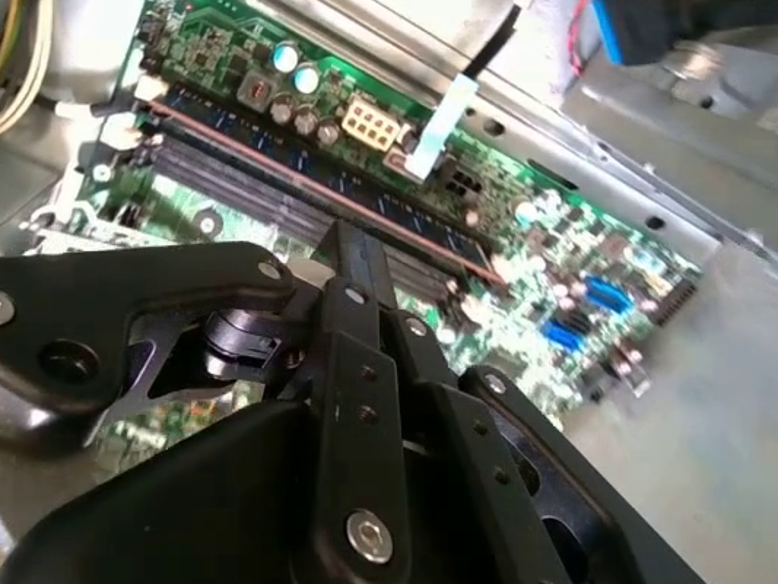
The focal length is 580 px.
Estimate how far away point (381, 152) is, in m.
0.214
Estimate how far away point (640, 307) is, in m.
0.250
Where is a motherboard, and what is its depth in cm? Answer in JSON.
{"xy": [259, 139], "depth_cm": 19.1}
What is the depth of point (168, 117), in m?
0.186
